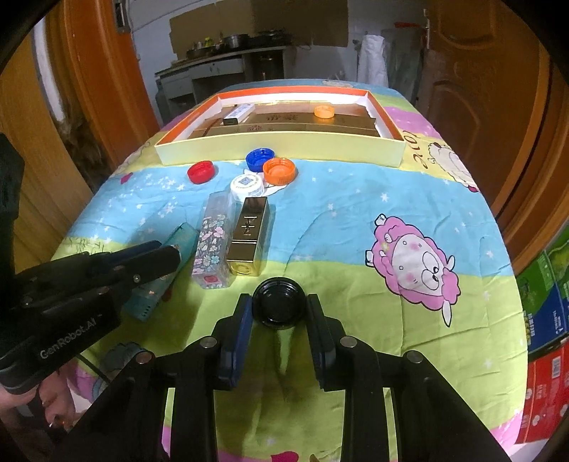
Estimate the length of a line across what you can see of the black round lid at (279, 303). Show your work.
Actual size ≈ 3.0 cm
Edge pixels: (279, 277), (279, 329)
Size in pixels = 329 - 277 = 52 px
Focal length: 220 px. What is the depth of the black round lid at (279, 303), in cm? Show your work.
Depth = focal length · actual size / size in pixels = 220 · 3.0 / 52 = 12.7 cm
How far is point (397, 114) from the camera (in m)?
0.32
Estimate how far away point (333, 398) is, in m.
0.09
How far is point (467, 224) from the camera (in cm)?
15.5
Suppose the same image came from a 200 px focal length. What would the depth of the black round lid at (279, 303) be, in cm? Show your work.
Depth = focal length · actual size / size in pixels = 200 · 3.0 / 52 = 11.5 cm
